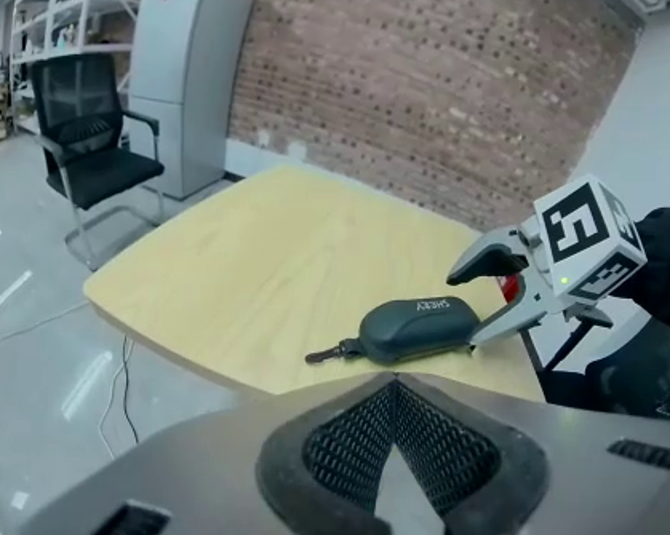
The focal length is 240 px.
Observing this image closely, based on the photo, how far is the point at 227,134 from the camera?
6.052 feet

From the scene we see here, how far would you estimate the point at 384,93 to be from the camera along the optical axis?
1.359 meters

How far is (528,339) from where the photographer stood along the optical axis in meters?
1.269

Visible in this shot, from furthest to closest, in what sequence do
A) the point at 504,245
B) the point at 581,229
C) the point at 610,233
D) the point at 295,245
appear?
1. the point at 295,245
2. the point at 504,245
3. the point at 581,229
4. the point at 610,233

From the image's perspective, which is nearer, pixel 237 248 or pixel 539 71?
pixel 237 248

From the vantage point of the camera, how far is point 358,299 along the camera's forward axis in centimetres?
31.7

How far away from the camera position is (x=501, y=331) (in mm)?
200

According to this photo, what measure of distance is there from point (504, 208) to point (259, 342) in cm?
195.4

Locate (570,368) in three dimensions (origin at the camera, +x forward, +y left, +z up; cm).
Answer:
(85.9, -120.9, -57.6)

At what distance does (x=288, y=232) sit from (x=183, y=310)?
0.662 feet

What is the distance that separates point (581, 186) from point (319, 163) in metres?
1.854

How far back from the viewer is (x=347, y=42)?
1226mm

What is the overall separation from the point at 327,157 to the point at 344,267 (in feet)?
5.285

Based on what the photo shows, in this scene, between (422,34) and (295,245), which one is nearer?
(295,245)

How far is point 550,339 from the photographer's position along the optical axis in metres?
1.080

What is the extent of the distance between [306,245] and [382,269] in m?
0.127

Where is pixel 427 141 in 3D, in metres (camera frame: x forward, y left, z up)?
(1.455, -0.610, 0.882)

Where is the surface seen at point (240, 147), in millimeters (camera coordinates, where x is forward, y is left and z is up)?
(1880, 810, 967)

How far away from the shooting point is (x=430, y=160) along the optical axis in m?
1.523

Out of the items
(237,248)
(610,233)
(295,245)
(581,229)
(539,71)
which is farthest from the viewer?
(539,71)

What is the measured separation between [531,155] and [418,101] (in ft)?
2.987

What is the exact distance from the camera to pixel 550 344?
1068 millimetres

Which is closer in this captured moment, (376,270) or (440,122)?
(376,270)
